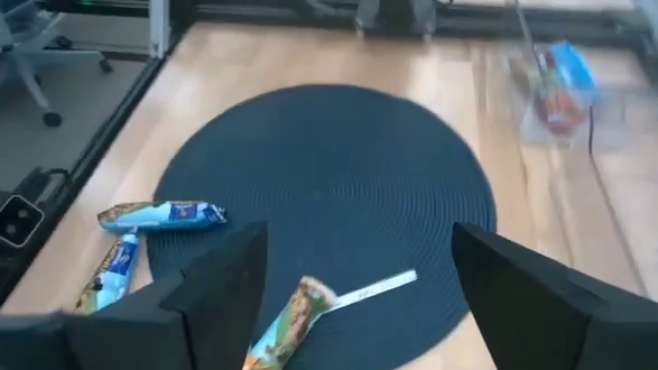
Operator: From where this photo was taken, how far away is the office chair at x=24, y=58? Report lengths in centimeters. A rough figure will do.
Robot: Approximately 166 cm
Operator: From where this photo was taken, how far away is the point at x=548, y=21? Report lengths in centimeters. A rough figure will do.
Robot: Approximately 57 cm
Operator: From where this photo was taken, how far away is the point at x=42, y=71? Report lengths in centimeters. A rough figure will do.
Robot: Approximately 182 cm
Operator: From where this photo was taken, how far away is the point at x=544, y=310? Report lengths in centimeters. A rough figure will do.
Robot: Approximately 7 cm
Operator: From where this photo was taken, how far away is the point at x=81, y=340? Report lengths in centimeters. A rough figure will do.
Robot: Approximately 4 cm
Operator: From where this photo was taken, how far away is the point at x=75, y=1? Report lengths in centimeters. A rough figure will do.
Robot: Approximately 66 cm
